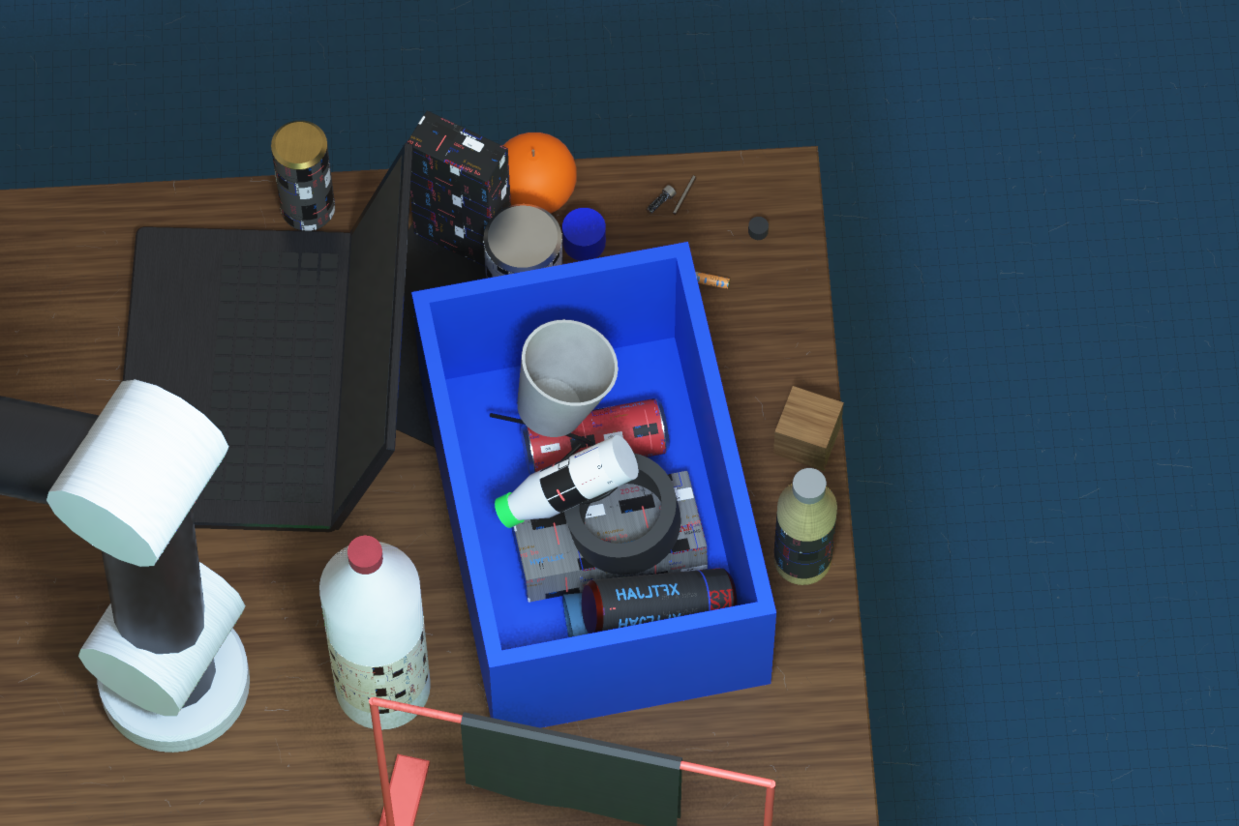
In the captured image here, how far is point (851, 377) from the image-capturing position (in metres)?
5.08

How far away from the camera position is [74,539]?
414.1 cm

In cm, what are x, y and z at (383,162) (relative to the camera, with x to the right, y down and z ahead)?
(-27.8, -29.6, 519.6)

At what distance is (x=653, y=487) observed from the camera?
4.07 metres

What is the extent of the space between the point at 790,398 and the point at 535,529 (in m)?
0.27

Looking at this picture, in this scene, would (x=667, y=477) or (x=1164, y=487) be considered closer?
(x=667, y=477)

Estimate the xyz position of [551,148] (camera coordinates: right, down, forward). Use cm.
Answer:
(-6.6, -25.4, 423.6)

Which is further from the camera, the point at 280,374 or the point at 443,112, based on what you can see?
the point at 443,112

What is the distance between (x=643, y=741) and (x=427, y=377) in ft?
1.28

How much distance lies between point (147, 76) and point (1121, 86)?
45.58 inches

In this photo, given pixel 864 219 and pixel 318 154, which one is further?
pixel 864 219

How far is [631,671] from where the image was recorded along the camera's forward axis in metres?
3.98

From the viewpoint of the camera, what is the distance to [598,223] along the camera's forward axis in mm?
4246

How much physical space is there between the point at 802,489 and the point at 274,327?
57.5 cm

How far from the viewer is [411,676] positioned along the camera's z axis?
13.045 ft

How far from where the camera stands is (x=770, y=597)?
3.93 m

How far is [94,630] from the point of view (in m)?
3.94

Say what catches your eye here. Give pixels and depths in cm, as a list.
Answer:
- battery [712, 280]: 424.5 cm
- bolt [661, 198]: 428.4 cm
